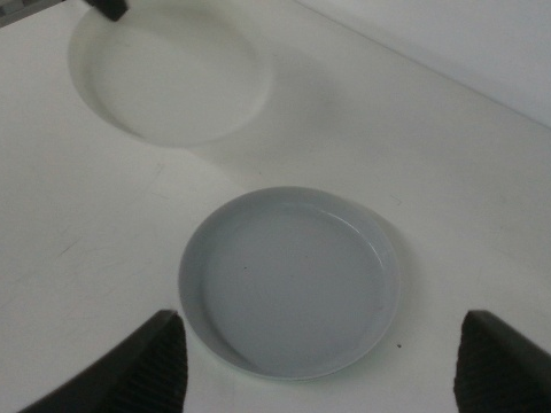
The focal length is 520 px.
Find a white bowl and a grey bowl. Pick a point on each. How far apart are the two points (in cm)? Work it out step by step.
White bowl: pixel (173, 73), depth ≈ 54.2 cm
Grey bowl: pixel (289, 281), depth ≈ 44.2 cm
Gap in the image plane ≈ 23.6 cm
Depth gap = 54.2 - 44.2 = 10.0 cm
Total distance = sqrt(gap in the image plane^2 + depth gap^2) = sqrt(23.6^2 + 10.0^2) = 25.6 cm
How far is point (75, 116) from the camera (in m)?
0.573
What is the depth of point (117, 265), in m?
0.451
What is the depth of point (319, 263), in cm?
45.4
